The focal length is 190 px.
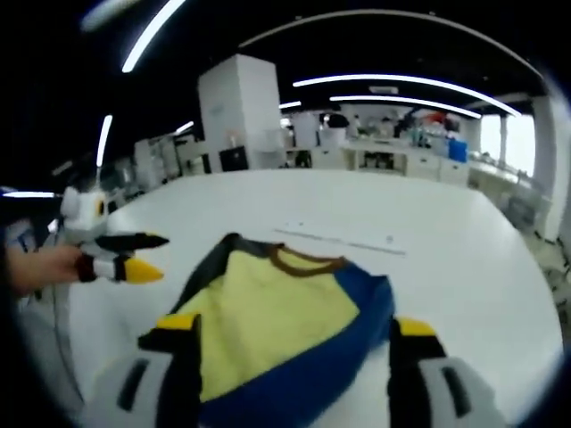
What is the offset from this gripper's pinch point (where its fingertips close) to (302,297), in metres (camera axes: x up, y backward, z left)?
(-0.035, -0.116, -0.001)

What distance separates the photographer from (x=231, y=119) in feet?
7.66

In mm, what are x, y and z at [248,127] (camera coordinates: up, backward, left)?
(1520, -2382, 646)

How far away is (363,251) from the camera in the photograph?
324 millimetres

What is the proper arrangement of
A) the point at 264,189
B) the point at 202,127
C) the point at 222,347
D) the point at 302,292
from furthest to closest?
the point at 202,127 > the point at 264,189 > the point at 302,292 > the point at 222,347

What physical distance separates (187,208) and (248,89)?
2.52m

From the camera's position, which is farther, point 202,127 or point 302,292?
point 202,127

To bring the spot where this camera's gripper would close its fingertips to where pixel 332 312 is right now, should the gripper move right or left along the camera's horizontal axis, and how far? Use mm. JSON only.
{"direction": "right", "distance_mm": 38}

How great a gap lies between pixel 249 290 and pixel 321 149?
2208mm

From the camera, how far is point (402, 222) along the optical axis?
0.39m

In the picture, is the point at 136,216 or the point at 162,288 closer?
the point at 162,288

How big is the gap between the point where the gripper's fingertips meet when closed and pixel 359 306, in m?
0.12

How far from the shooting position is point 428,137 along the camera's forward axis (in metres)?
3.81

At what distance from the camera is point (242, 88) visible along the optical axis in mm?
2063

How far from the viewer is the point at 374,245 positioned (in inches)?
13.05

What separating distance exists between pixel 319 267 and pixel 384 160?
181.59 inches

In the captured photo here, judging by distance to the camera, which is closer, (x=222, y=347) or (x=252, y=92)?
(x=222, y=347)

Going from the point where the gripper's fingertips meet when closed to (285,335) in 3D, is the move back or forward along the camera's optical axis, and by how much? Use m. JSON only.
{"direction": "forward", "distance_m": 0.068}

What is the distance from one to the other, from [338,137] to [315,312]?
2.28 meters

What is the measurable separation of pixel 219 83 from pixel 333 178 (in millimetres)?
2775

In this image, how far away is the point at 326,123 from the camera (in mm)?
3556

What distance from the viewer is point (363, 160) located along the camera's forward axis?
405.5 cm

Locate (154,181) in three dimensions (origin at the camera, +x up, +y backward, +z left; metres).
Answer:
(1.504, -4.410, 4.177)

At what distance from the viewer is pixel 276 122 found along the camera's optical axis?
9.308ft

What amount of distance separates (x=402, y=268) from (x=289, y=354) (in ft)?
0.72

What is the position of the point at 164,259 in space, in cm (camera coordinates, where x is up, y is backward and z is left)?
(-6.6, -36.6, 30.3)

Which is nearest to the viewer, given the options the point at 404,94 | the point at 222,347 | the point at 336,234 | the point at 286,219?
the point at 222,347
